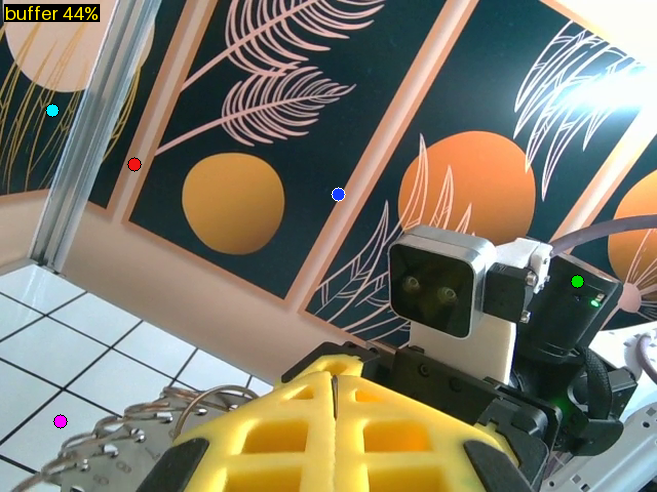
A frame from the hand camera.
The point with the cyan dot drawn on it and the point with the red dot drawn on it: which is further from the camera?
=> point with the red dot drawn on it
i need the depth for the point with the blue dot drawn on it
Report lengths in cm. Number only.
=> 68.5
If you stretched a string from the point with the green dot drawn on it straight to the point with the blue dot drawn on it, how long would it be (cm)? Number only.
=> 48.6
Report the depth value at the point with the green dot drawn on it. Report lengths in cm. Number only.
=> 22.8
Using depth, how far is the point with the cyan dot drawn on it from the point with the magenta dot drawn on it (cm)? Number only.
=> 42.1
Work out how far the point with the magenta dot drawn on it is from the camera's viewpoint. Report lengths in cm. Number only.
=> 43.8
